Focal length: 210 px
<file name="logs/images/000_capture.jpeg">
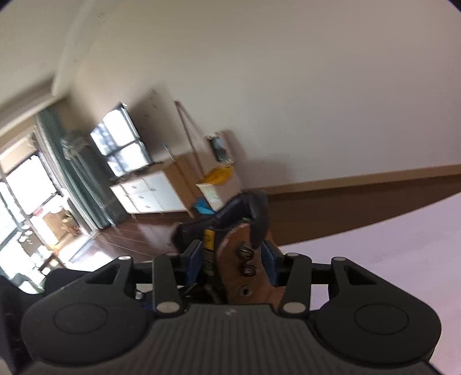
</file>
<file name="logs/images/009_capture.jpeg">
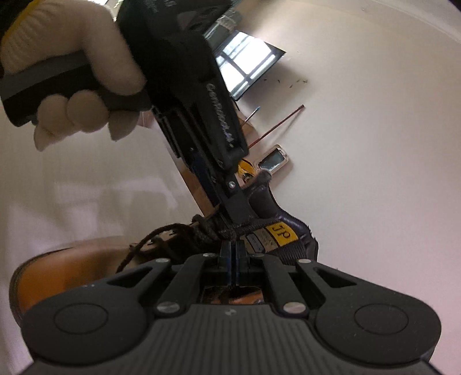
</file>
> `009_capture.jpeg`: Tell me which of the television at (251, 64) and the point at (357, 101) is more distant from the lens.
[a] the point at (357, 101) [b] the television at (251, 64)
b
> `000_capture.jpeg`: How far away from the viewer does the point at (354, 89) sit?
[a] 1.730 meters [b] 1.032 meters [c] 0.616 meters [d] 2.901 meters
b
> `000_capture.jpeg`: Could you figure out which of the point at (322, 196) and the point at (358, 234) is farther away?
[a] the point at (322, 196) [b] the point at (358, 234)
a
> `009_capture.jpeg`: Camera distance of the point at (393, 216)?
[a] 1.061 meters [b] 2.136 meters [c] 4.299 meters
a
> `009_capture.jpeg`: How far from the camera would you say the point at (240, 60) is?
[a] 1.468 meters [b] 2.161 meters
b
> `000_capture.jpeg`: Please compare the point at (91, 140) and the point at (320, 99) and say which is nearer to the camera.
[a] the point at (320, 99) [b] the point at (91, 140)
a
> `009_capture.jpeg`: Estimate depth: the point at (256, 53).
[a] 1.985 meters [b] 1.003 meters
a
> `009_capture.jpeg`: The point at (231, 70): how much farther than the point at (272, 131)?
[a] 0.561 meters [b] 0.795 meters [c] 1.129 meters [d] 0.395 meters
d
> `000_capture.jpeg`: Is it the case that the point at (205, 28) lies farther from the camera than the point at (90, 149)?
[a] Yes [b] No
b
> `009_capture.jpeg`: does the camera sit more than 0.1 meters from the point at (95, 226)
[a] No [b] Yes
b
